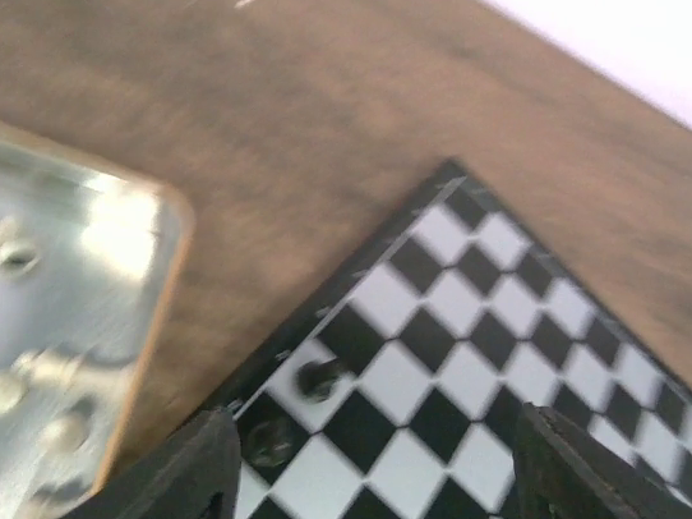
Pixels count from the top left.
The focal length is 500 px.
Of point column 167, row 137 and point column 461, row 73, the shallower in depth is point column 167, row 137.
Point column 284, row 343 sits 9.6 in from the camera.
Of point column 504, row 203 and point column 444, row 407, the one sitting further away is point column 504, row 203.
